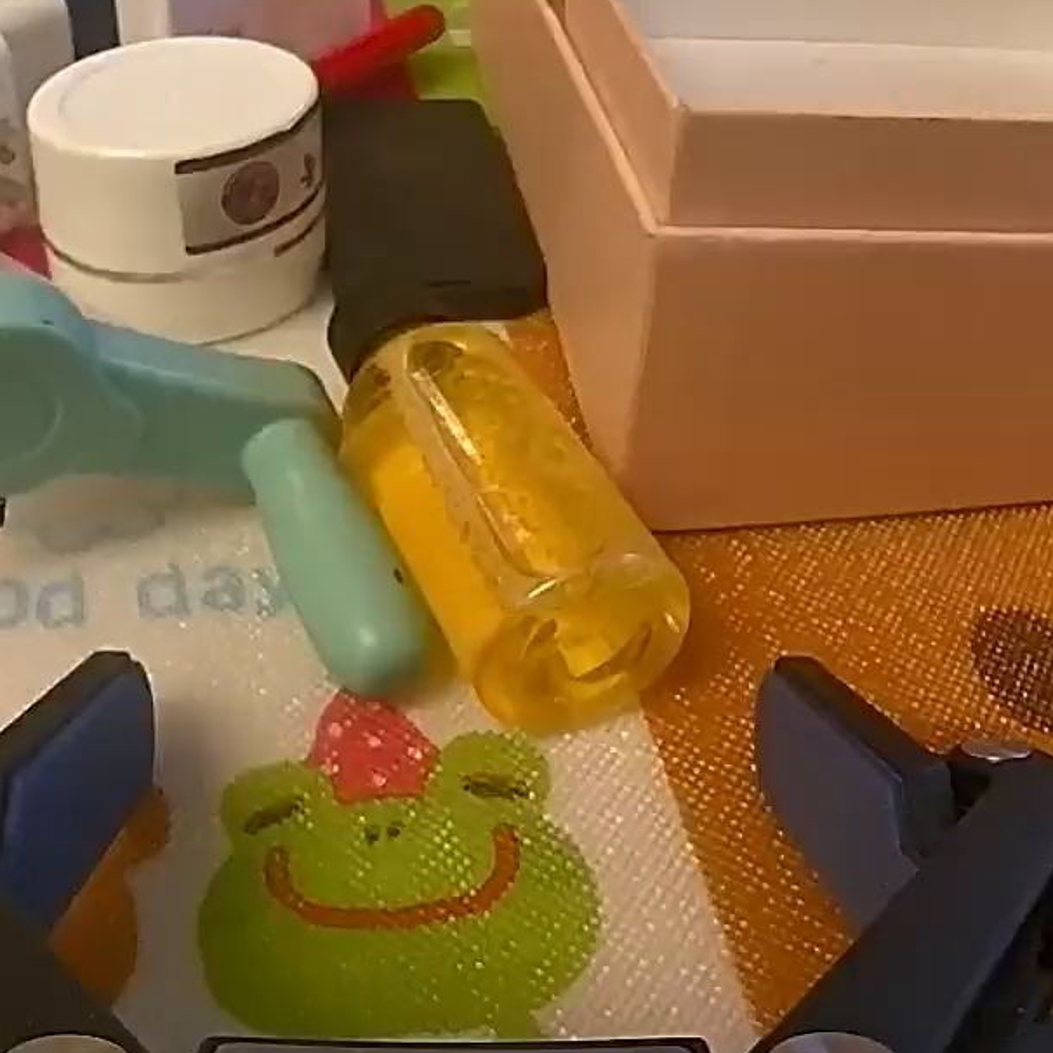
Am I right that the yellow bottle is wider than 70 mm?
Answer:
nope
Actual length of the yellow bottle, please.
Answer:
~61 mm
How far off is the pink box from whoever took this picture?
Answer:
~164 mm
